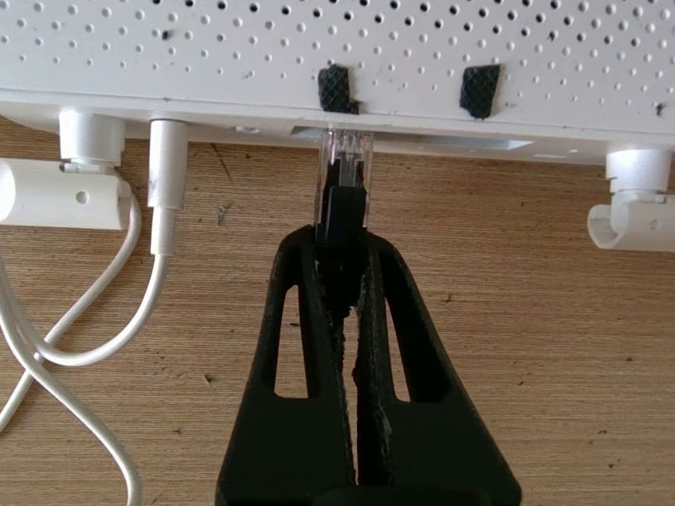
Locate the router with one point.
Answer: (293, 51)
What's the camera depth reading for the point at (45, 221)?
Answer: Approx. 4.1 in
What's the as-the-crow-flies distance from the point at (654, 40) to the point at (548, 147)?
Answer: Approx. 1.2 in
